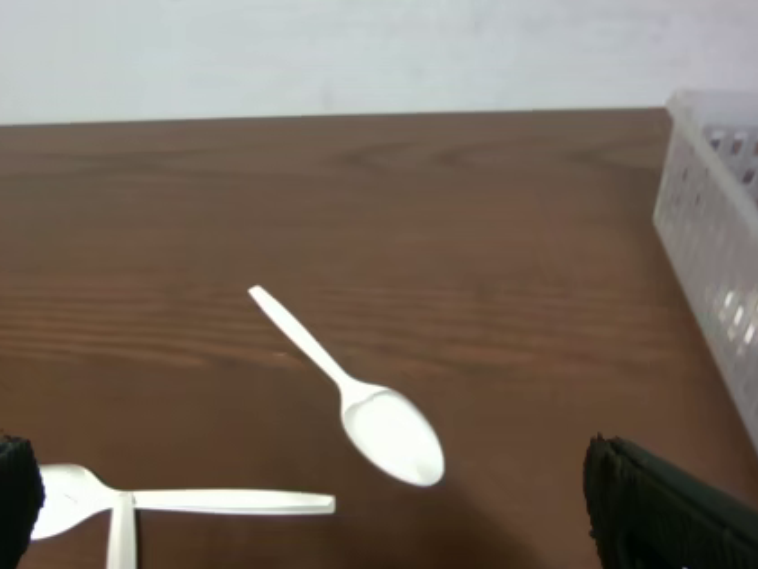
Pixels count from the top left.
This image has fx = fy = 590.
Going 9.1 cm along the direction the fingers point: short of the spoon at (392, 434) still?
Yes.
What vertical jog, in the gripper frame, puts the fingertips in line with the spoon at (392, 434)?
12.5 cm down.
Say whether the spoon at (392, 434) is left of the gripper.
No.
